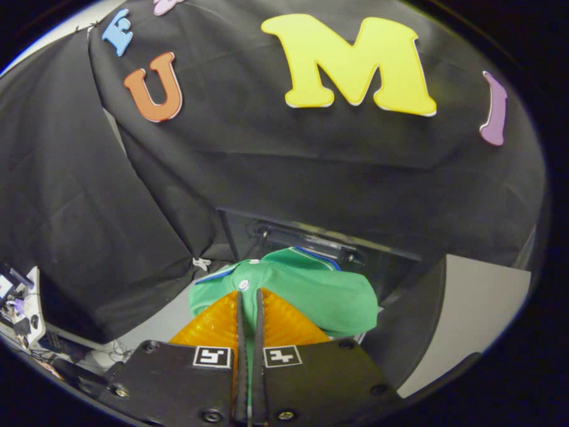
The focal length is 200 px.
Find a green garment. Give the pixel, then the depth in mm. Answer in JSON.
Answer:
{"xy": [313, 290], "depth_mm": 138}

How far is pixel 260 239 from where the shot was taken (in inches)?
15.38

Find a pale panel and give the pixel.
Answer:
(479, 309)

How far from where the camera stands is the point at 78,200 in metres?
0.545

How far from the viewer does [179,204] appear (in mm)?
998

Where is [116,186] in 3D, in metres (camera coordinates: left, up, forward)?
(0.780, 0.149, 0.700)

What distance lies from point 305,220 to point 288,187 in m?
0.185

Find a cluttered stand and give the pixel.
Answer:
(11, 296)

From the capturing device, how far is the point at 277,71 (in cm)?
37.6

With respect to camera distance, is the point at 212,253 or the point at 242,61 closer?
the point at 242,61

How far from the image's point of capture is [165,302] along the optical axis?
1.038 m

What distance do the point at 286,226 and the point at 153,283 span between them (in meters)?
1.206

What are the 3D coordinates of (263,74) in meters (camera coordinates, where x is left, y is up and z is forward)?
(0.034, 0.402, 0.391)

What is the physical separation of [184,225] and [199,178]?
17.42 inches

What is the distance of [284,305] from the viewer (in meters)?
0.113

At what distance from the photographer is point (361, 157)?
20.07 inches

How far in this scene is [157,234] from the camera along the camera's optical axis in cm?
95.7

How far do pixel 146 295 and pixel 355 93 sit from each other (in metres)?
1.532

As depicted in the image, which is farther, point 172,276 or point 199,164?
point 172,276

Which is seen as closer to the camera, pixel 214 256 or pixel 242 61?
pixel 242 61
